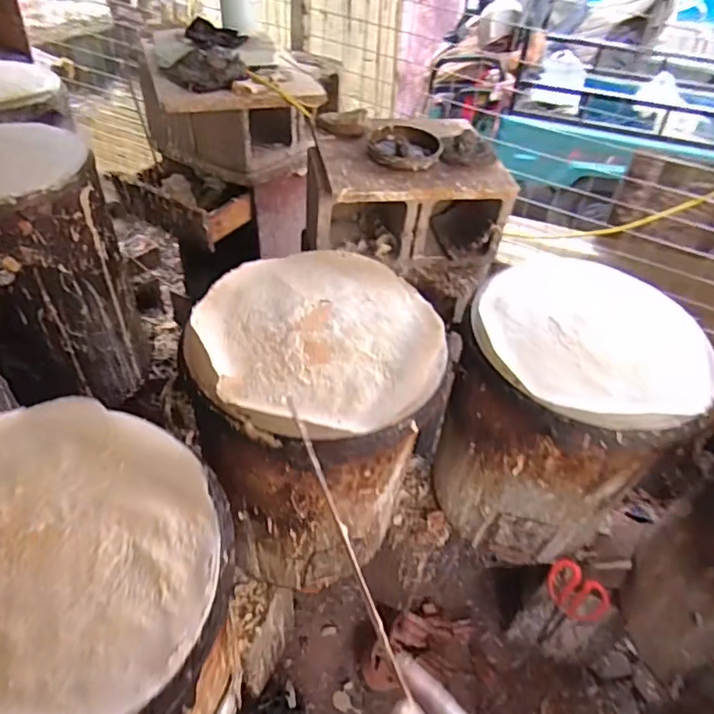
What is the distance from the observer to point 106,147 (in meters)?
2.40

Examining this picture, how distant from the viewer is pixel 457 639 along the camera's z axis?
1.33 metres

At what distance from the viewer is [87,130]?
2.42 metres

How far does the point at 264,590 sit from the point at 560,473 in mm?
573

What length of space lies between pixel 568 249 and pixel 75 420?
1.24 meters

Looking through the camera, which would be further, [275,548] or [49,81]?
[49,81]

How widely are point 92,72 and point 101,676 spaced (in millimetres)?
2280

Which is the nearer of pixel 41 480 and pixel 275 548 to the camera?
pixel 41 480

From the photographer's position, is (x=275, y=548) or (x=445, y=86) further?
(x=445, y=86)

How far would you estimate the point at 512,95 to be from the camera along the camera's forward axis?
2.31 m

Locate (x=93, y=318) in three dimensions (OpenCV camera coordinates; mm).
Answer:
(-604, -88, 1262)

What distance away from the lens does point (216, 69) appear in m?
1.14

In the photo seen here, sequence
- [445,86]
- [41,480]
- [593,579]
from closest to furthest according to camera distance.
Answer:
[41,480] < [593,579] < [445,86]

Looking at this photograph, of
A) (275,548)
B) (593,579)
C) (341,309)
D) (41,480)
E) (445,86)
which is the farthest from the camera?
(445,86)

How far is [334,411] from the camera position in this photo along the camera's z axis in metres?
0.70

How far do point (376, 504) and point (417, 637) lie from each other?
1.895 ft

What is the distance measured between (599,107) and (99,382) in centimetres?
225.8

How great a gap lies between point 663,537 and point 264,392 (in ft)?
2.34

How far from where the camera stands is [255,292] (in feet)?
2.81

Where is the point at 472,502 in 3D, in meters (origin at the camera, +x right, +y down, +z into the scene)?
(0.217, 0.274, 1.032)

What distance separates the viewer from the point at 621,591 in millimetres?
1024

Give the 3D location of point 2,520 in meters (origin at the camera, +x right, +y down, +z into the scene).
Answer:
(-0.356, 0.164, 0.552)

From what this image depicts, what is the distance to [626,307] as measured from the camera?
2.981 feet
